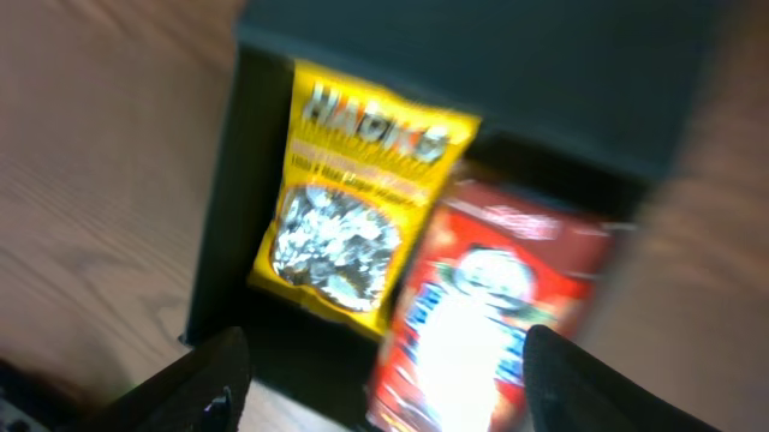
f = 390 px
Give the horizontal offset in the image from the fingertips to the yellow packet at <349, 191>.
left by 20 mm
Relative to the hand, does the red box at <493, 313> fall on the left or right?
right
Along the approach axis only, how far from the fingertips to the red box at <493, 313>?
71 mm
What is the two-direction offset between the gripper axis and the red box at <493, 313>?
right by 51 mm, down by 44 mm
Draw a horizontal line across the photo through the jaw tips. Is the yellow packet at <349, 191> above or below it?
above
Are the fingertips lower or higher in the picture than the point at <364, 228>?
lower
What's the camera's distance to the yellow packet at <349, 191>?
236 mm
